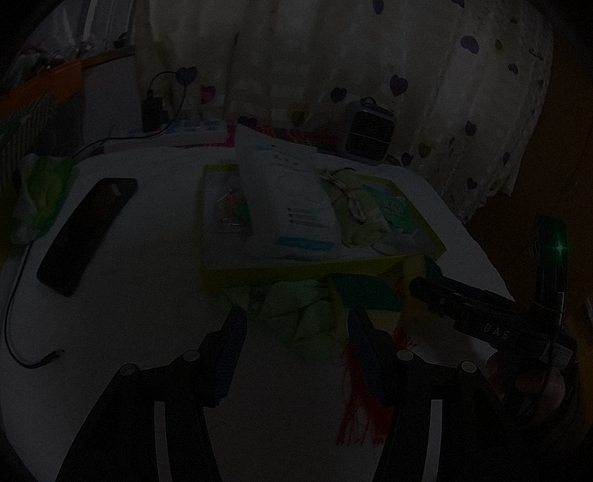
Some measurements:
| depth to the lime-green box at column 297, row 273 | 17.8 cm |
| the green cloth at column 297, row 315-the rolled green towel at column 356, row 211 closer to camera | the green cloth |
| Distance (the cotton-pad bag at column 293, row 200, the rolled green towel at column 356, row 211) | 8.3 cm |
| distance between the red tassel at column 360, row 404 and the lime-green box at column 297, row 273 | 11.8 cm |
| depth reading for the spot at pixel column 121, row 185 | 21.0 cm |
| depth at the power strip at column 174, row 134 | 33.8 cm |
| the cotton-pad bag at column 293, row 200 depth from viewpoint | 18.1 cm |
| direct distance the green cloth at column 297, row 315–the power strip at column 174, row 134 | 38.7 cm |
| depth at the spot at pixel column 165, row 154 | 30.1 cm |
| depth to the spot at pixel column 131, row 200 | 21.4 cm |
